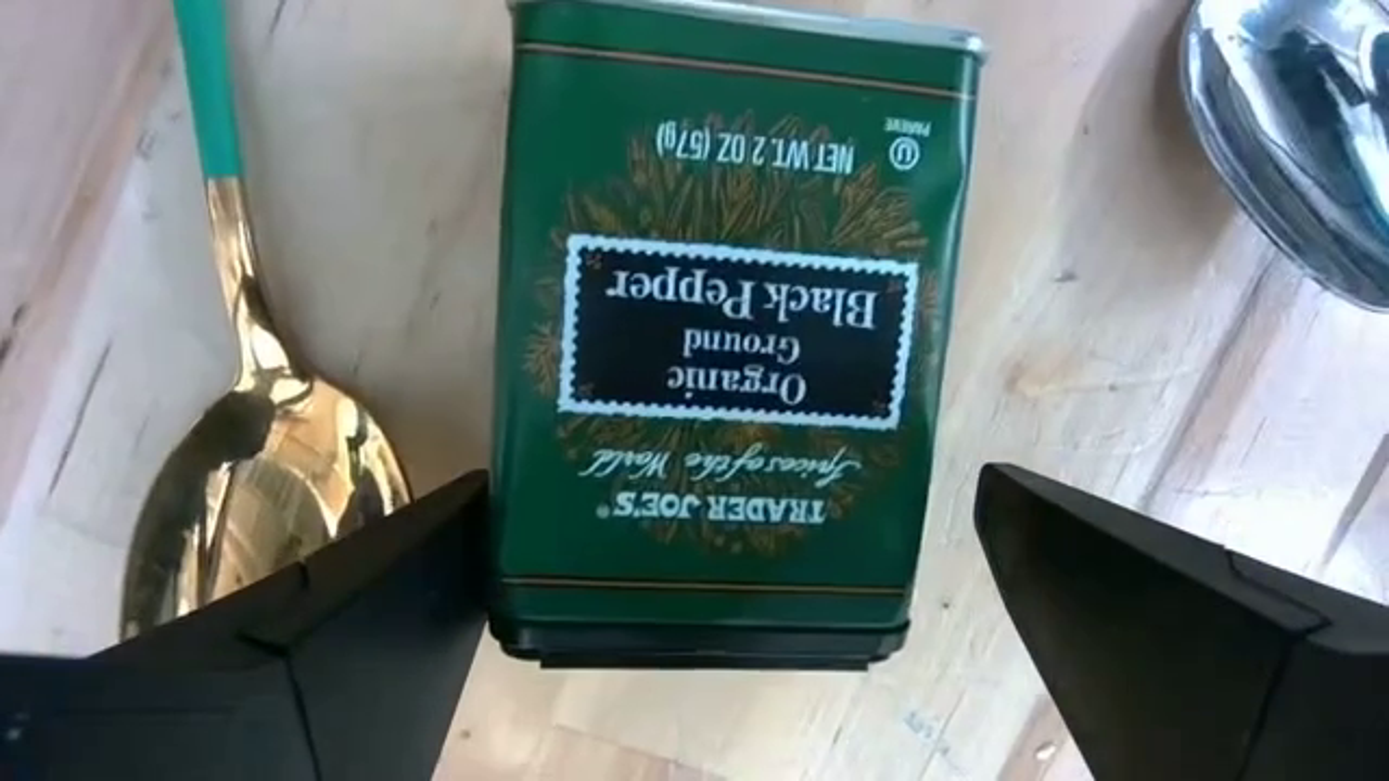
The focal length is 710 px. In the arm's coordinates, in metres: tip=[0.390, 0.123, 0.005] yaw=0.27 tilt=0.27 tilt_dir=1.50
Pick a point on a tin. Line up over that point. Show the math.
Tin: at (728, 326)
Going straight down, the gripper lands at: (758, 507)
Gap right in the image ≈ -0.008 m
Gap up in the image ≈ 0.028 m
Image right, in the arm's axes = (cos(yaw), sin(yaw)) = (cos(0.27), sin(0.27)) = (0.964, 0.267)
Image up, in the arm's axes = (-sin(yaw), cos(yaw)) = (-0.267, 0.964)
Move = gap right × image right + gap up × image up = -0.008 × (0.964, 0.267) + 0.028 × (-0.267, 0.964) = (-0.015, 0.025) m
Target = tip + move = (0.390, 0.123) + (-0.015, 0.025) = (0.375, 0.148) m
Length of the move = √((-0.015)² + 0.025²) = 0.029 m
Lined up already (within 0.02 m)? 0.029 ≥ 0.02, so no
